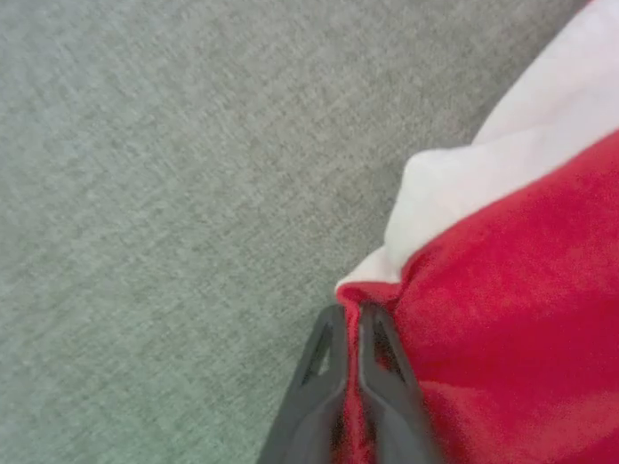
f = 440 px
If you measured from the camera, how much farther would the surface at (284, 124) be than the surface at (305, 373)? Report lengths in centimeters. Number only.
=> 2.3
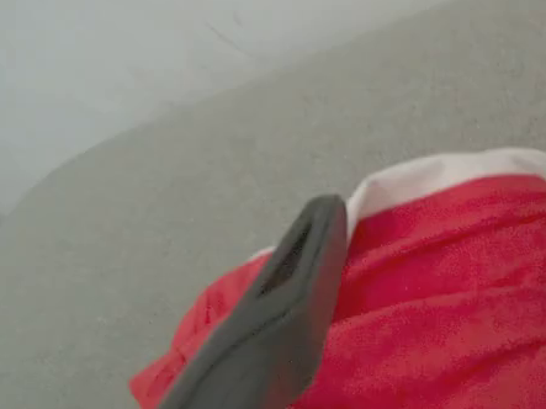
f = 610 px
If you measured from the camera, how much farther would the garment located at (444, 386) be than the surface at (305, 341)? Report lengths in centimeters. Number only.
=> 7.7
